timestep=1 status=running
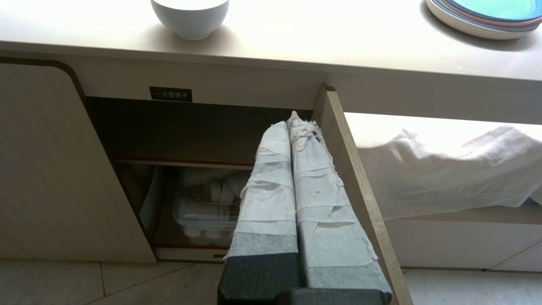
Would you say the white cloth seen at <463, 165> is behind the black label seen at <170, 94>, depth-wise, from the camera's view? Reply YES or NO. YES
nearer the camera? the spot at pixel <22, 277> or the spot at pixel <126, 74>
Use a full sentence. Of the spot at pixel <22, 277> and the spot at pixel <126, 74>, the camera is closer to the spot at pixel <126, 74>.
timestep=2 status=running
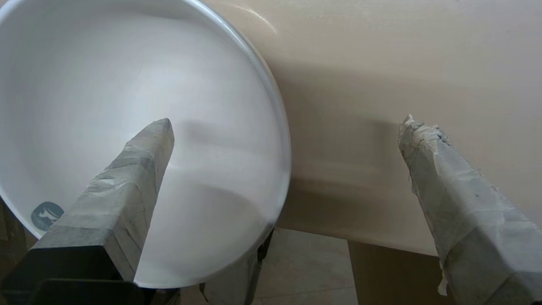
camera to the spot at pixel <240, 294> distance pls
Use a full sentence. From the viewpoint of this photo, the spot at pixel <240, 294> is 43.6 inches away.
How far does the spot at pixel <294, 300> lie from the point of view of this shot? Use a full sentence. The distance from the camera to the spot at pixel <294, 300> is 56.2 inches.
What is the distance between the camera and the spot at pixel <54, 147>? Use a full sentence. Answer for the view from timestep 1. The range from the camera to the spot at pixel <54, 147> is 24.1 inches.
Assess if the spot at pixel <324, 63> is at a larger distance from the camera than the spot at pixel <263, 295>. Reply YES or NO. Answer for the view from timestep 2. NO
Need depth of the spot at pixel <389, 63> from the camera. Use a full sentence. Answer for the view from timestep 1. The depth of the spot at pixel <389, 63> is 19.2 inches.
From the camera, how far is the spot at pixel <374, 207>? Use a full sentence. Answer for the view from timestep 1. The spot at pixel <374, 207> lies at roughly 15.3 inches from the camera.
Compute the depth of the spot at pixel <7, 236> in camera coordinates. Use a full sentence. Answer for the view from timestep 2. Looking through the camera, the spot at pixel <7, 236> is about 56.2 inches away.
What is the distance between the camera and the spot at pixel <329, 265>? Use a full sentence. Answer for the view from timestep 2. The spot at pixel <329, 265> has a depth from the camera of 52.8 inches.
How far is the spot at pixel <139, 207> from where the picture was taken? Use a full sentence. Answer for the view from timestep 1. The range from the camera to the spot at pixel <139, 207> is 39.5 inches.
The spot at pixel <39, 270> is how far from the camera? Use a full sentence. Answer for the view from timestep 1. From the lens, the spot at pixel <39, 270> is about 44.4 inches away.
